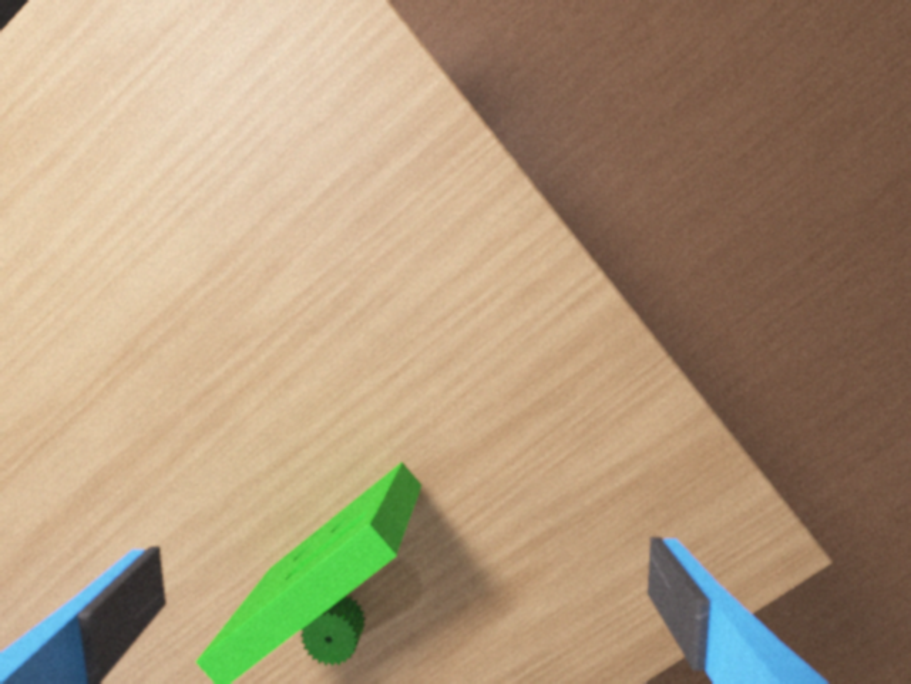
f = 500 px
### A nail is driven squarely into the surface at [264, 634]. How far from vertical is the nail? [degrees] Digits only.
0

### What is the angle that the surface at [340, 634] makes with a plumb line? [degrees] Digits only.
89

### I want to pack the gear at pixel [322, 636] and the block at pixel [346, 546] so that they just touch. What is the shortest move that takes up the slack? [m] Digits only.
0.019

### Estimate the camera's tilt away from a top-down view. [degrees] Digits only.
8

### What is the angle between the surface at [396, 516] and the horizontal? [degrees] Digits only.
90

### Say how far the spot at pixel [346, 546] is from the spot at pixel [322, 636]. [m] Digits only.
0.135

